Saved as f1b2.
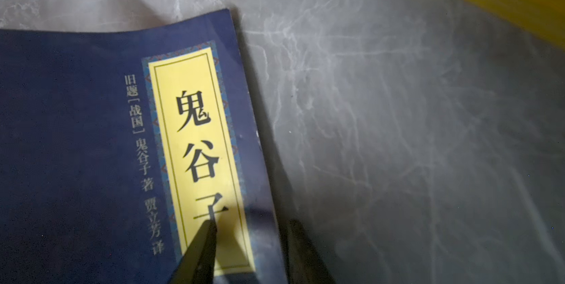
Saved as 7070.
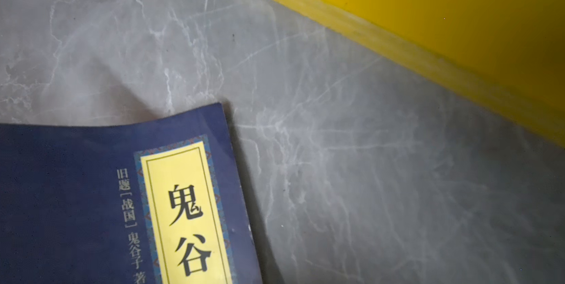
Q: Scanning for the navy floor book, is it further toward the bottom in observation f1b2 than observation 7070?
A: no
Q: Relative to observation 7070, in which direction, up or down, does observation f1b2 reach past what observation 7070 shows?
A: down
